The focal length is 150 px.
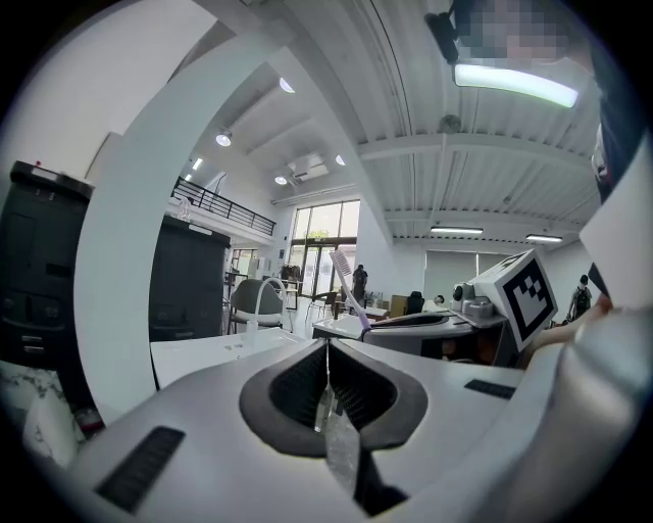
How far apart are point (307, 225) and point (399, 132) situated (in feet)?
17.23

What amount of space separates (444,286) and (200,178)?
29.564ft

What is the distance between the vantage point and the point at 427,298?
4104 millimetres

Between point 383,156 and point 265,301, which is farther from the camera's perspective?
point 383,156

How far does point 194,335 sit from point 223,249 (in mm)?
528

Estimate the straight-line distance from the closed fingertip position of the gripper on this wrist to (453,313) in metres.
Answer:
0.14

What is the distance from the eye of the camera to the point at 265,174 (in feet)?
19.44

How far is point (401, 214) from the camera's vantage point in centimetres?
311.9

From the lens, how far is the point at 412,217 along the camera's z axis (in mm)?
3012

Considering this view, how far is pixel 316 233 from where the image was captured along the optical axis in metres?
6.11

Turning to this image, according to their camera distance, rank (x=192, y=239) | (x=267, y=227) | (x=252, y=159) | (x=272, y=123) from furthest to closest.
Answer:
(x=267, y=227) > (x=252, y=159) > (x=272, y=123) > (x=192, y=239)

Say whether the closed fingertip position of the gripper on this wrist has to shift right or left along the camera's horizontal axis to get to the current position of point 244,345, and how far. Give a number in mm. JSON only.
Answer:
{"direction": "left", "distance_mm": 400}

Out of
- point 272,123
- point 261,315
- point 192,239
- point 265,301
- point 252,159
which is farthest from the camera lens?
point 252,159

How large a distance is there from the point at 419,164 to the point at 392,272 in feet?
10.92

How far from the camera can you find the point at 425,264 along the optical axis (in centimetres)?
423.4

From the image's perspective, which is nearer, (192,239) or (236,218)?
(192,239)

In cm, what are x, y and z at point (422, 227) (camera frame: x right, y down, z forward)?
(255.2, -94.1, 360.8)

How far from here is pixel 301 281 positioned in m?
6.08

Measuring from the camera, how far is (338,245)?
5.62 meters

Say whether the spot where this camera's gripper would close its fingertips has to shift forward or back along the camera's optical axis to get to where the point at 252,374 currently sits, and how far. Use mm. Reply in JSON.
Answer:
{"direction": "back", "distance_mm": 56}

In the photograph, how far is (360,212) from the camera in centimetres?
517.5

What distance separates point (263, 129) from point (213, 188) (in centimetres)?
291.2

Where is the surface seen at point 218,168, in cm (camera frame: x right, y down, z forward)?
(-389.2, -346.9, 443.4)

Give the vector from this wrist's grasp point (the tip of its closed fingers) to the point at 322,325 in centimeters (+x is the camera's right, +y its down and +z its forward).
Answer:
(-3.2, 48.6, 116.8)

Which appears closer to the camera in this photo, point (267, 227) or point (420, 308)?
point (420, 308)

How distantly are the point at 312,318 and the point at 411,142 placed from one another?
135.94 inches

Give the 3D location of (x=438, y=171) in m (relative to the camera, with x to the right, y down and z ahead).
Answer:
(1.606, -1.315, 1.722)
